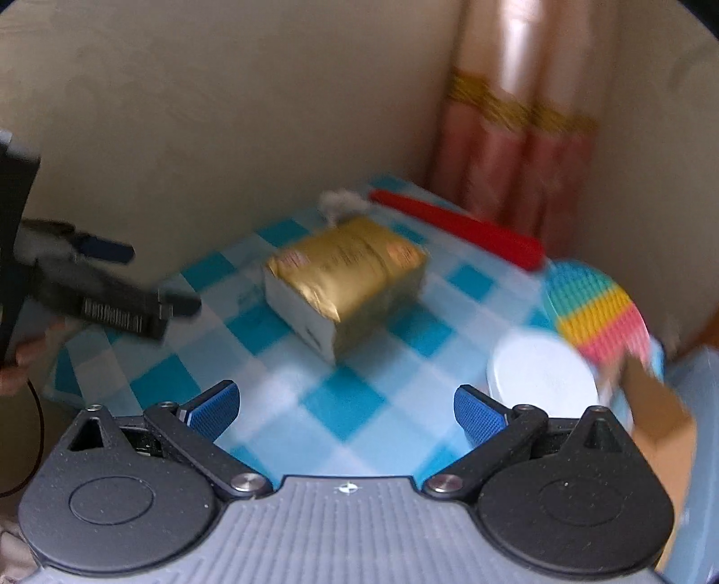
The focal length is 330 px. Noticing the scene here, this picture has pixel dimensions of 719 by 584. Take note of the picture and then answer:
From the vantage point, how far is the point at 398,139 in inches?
21.29

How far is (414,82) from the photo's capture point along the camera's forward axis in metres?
0.471

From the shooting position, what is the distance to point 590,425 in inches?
2.67

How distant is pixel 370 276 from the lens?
0.290m

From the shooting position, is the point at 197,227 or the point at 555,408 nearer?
the point at 555,408

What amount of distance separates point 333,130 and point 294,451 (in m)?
0.404

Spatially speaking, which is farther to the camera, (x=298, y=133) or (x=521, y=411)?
(x=298, y=133)

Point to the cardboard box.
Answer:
(664, 431)

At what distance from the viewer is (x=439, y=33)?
1.389 feet

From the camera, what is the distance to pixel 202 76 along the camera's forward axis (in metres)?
0.244

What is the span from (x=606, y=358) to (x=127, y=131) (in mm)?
569

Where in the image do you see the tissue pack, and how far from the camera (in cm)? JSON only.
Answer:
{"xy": [346, 279], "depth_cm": 28.5}

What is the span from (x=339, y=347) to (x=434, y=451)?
0.389 feet

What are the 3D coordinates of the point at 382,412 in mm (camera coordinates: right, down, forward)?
(29, 86, 269)

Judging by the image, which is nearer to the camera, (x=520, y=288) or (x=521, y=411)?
(x=521, y=411)

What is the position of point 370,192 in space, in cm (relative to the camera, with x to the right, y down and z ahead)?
(3.5, -18.2, 50.5)

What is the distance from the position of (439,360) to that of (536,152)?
0.475 metres

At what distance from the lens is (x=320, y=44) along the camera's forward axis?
30.9 centimetres

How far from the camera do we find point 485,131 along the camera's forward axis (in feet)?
1.545
